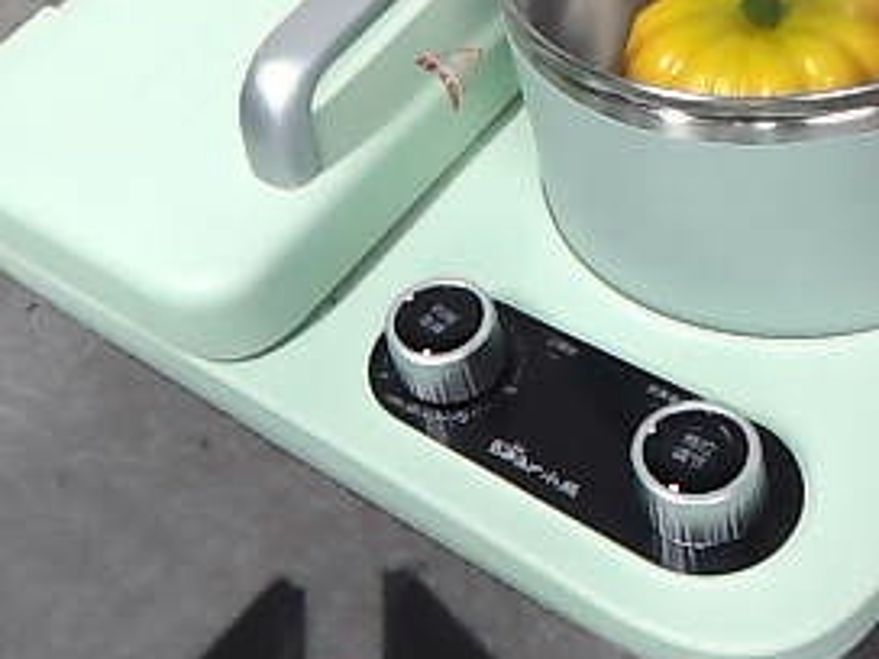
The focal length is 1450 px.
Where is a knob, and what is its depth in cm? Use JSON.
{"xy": [444, 331], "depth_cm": 41.7}
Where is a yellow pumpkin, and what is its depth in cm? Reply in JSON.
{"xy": [767, 24], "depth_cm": 42.1}
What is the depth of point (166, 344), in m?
0.464
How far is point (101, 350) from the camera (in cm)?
55.0
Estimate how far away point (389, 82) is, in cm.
46.4
